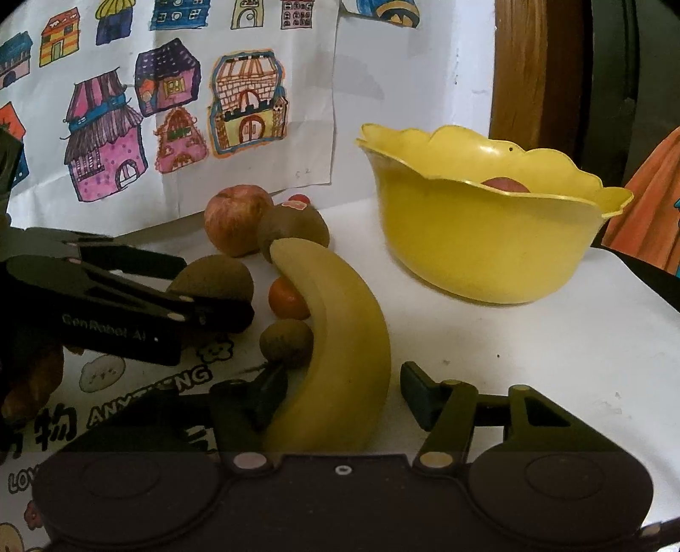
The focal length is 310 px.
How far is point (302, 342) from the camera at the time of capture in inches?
6.44

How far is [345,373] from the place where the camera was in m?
0.13

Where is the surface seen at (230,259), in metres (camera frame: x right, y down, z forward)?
(-0.069, -0.020, 0.188)

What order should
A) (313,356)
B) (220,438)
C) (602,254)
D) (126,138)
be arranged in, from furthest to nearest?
(602,254)
(126,138)
(313,356)
(220,438)

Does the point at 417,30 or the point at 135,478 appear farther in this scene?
the point at 417,30

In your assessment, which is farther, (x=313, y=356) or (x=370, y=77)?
(x=370, y=77)

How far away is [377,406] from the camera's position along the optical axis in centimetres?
13.2

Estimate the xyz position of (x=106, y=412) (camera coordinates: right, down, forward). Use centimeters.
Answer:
(-13.8, 7.1, 13.8)

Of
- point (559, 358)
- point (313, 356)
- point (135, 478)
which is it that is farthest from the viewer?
point (559, 358)

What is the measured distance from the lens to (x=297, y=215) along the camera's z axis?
9.29 inches

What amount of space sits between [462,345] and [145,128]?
30.3 cm

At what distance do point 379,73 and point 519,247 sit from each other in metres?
0.30

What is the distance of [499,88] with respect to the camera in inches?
13.35

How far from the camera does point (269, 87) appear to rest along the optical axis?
0.853 feet

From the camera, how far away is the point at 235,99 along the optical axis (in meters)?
0.25

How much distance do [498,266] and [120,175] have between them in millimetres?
304

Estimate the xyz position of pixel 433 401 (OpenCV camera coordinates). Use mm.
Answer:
(30, 36, 98)

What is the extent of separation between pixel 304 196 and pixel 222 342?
0.672 feet

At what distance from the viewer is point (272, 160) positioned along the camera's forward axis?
0.30m

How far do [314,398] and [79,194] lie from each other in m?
0.27

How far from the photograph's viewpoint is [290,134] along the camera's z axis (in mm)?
300

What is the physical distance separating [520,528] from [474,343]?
6.62 inches
